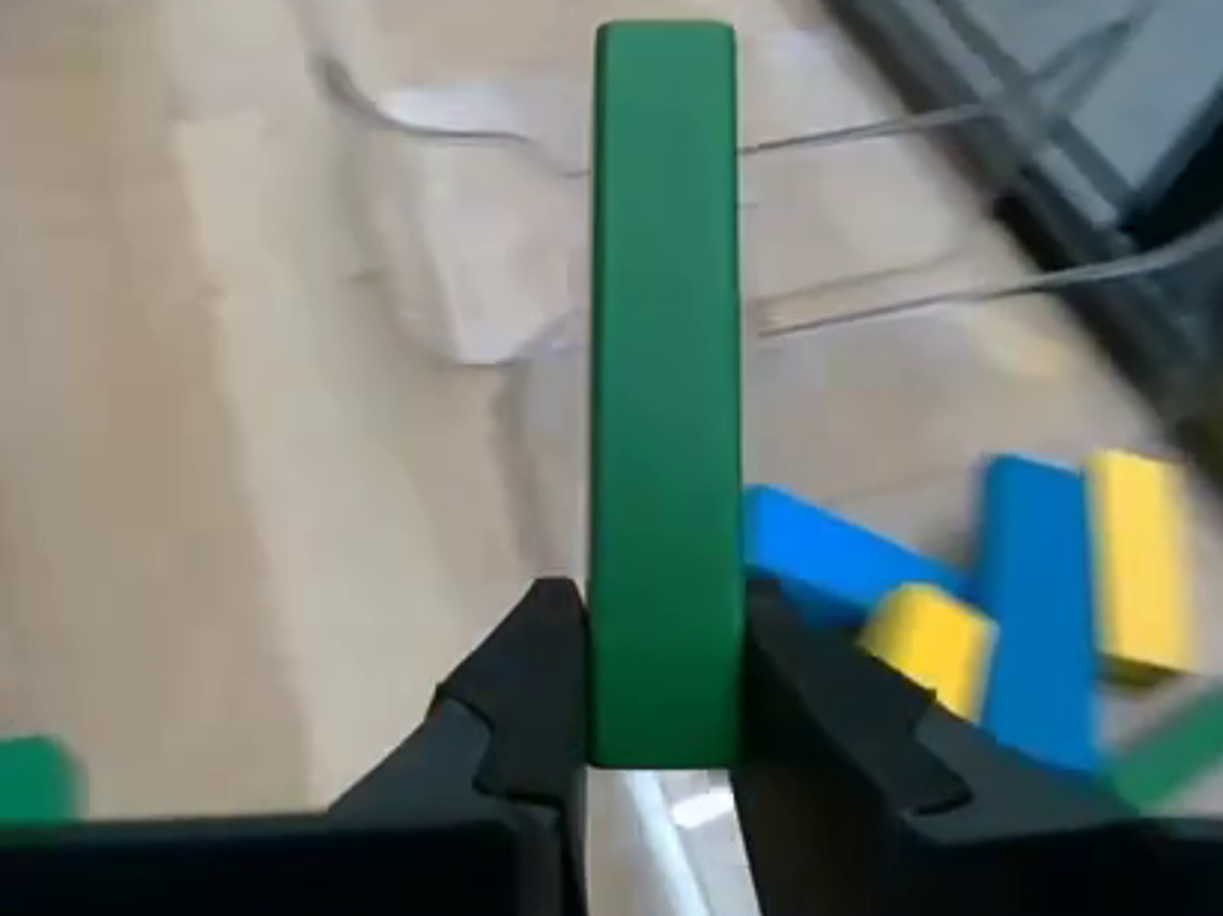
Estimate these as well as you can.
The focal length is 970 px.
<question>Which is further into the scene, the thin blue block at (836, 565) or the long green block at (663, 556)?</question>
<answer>thin blue block</answer>
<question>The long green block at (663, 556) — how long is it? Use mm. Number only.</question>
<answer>74</answer>
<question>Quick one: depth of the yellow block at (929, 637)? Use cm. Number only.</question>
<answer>24.8</answer>
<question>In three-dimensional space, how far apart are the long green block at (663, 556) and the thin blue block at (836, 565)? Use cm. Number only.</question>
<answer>18.4</answer>
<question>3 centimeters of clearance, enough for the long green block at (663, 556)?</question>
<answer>Yep</answer>
